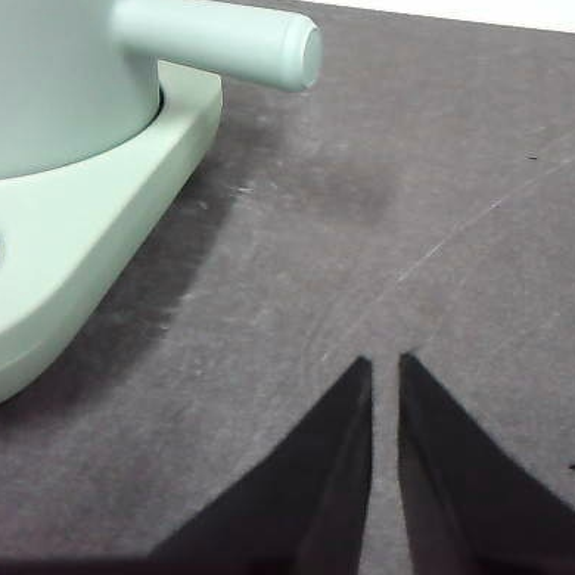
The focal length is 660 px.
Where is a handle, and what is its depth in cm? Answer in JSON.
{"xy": [217, 36], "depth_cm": 27.2}
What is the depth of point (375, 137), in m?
0.461
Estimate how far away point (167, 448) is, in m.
0.241
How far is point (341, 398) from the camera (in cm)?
10.2
